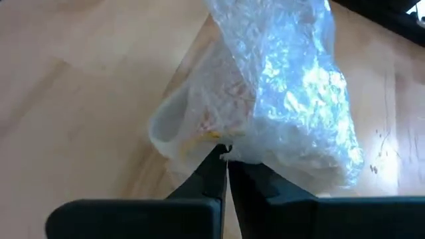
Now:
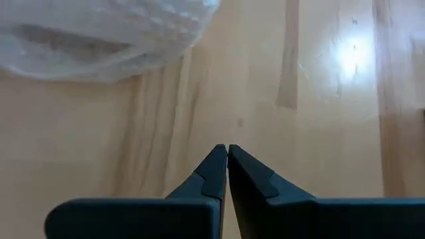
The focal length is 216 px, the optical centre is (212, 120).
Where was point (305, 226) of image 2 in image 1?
on the gripper
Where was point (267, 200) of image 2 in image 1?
on the gripper
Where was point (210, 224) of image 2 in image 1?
on the gripper
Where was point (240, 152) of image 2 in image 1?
on the gripper
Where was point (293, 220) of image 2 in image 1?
on the gripper
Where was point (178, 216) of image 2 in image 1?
on the gripper
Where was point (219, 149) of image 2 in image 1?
on the gripper
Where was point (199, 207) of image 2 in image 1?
on the gripper
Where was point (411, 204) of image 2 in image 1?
on the gripper
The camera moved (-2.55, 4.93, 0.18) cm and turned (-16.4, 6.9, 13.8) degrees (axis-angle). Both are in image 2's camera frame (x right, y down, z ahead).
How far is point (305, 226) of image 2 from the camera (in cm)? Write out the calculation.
Same point in image 1: it moves with the camera, so can't triangulate
Estimated depth ~ 3.8 cm
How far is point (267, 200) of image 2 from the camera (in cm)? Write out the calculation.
Same point in image 1: it moves with the camera, so can't triangulate
Estimated depth ~ 5.7 cm
